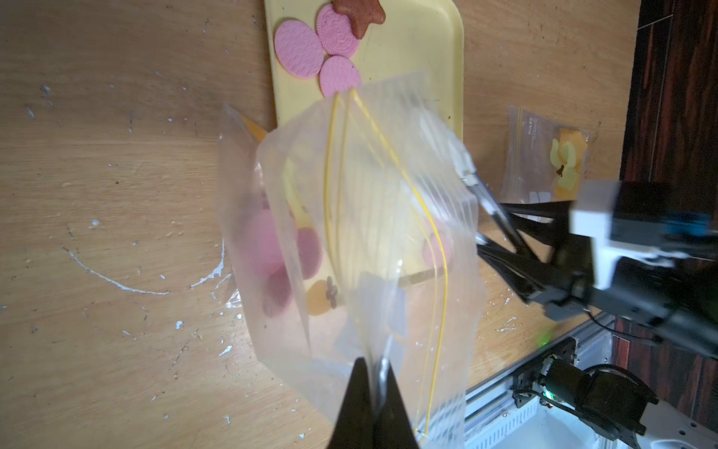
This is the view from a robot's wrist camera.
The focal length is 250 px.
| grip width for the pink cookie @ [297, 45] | 43 millimeters |
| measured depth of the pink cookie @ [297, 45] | 227 millimeters |
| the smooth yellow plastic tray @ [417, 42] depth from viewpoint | 287 millimeters |
